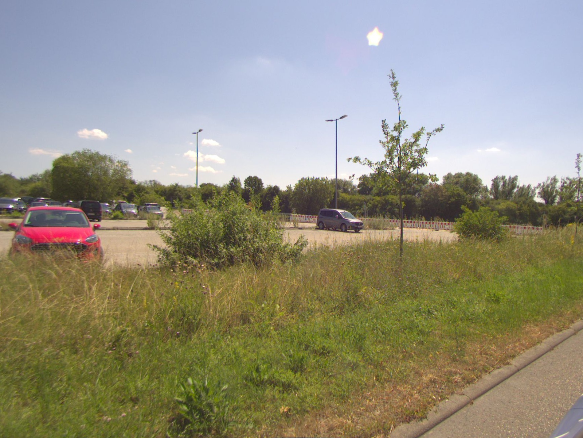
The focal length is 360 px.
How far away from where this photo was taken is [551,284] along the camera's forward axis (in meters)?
6.67

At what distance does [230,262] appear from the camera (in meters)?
8.43

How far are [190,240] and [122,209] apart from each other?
116 feet

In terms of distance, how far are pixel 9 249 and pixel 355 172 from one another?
290 inches

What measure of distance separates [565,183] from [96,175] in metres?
56.8

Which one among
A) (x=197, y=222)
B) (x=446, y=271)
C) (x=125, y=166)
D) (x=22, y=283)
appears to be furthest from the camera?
(x=125, y=166)

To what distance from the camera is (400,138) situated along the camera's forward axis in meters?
9.02

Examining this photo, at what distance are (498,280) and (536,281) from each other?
95 cm

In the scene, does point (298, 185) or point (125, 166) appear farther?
point (298, 185)

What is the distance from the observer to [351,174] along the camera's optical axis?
8.99 meters

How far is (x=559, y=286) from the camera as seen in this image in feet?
22.5

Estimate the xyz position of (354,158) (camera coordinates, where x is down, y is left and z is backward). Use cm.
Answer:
(-144, -155, -883)

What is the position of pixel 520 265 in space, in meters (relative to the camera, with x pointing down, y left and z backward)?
(1.18, -6.07, -9.40)

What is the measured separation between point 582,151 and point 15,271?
2333 centimetres

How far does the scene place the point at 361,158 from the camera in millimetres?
9009

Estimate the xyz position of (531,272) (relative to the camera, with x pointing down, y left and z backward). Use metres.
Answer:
(1.27, -5.90, -8.73)

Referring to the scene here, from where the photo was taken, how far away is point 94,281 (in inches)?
247

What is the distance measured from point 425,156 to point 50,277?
7.75 meters

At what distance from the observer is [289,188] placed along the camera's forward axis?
63364 mm

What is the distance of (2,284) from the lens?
16.0 ft

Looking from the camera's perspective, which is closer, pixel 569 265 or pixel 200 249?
pixel 200 249

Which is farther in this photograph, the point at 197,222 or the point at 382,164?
the point at 382,164

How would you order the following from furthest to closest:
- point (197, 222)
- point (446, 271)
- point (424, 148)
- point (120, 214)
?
1. point (120, 214)
2. point (424, 148)
3. point (197, 222)
4. point (446, 271)
